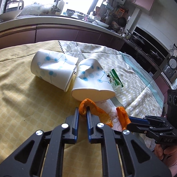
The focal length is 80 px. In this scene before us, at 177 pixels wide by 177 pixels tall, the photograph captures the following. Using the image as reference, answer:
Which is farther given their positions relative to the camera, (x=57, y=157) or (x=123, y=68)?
(x=123, y=68)

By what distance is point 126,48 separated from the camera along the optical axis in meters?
1.220

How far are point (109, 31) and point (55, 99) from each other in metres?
1.037

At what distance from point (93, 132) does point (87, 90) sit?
6.8 cm

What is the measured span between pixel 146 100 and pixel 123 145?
10.91 inches

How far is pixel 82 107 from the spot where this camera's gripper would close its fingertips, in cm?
2.8

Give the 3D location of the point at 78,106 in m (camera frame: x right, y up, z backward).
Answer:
(-0.017, -0.032, -0.144)

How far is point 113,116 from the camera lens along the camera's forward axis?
161 mm

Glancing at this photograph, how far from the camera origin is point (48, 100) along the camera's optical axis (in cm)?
12.7

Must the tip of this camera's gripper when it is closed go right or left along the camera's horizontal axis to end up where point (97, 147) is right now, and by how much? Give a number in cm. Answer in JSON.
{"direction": "right", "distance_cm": 2.6}

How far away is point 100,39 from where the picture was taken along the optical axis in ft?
2.719

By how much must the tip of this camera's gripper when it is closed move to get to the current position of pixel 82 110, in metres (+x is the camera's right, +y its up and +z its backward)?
(0.003, 0.006, 0.026)

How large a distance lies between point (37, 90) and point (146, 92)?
0.369 m

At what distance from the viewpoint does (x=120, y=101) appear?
198mm

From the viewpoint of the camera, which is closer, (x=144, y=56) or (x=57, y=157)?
(x=57, y=157)

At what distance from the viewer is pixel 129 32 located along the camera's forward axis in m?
1.059

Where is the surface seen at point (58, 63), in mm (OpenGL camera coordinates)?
(-52, 43, -134)

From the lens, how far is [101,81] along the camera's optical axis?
0.498 feet

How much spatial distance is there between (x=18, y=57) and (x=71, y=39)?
0.503m

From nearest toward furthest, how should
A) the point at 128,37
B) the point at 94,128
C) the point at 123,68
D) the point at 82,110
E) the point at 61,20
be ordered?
the point at 94,128 < the point at 82,110 < the point at 123,68 < the point at 61,20 < the point at 128,37

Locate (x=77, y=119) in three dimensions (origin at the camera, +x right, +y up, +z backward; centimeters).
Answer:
(-1.2, -3.6, -9.0)

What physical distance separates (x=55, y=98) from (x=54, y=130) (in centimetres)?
7.4

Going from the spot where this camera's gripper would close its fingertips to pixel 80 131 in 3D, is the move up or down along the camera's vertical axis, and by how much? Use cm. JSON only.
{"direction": "down", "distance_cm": 3.2}

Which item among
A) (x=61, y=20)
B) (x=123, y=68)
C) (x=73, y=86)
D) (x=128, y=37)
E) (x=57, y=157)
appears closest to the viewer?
(x=57, y=157)

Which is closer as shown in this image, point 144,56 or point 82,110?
point 82,110

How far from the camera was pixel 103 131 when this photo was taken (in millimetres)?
71

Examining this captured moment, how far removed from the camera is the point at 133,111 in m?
0.194
